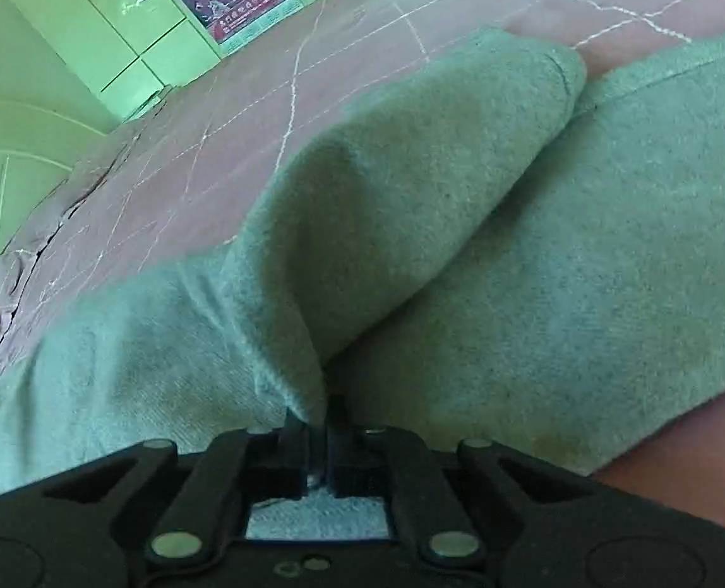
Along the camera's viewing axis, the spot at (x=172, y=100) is 1.17 m out.
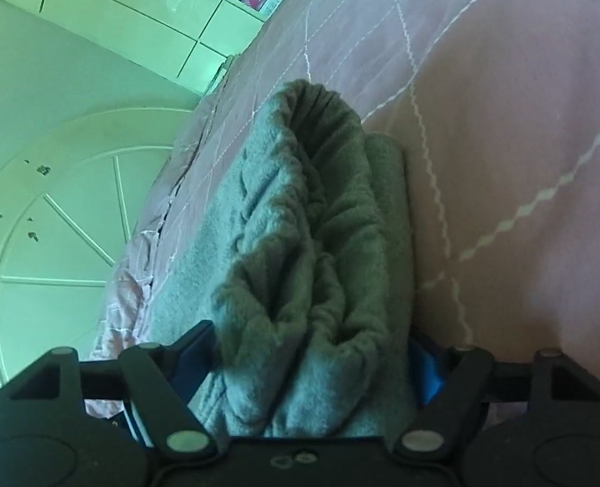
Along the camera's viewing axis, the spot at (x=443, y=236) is 0.14 m out.
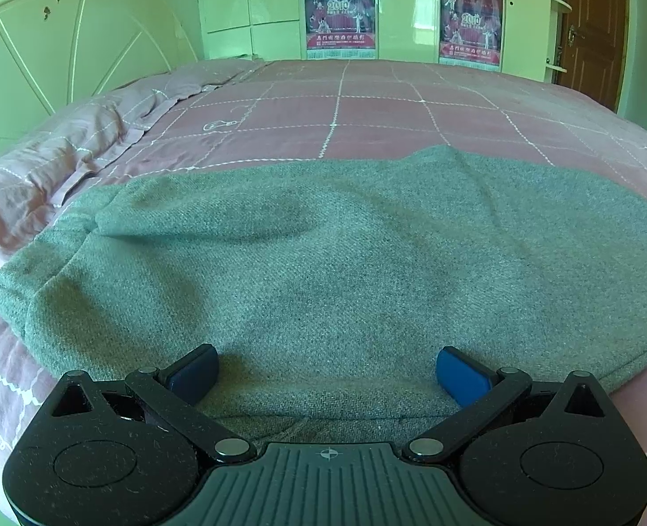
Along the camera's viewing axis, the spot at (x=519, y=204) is 0.23 m out.
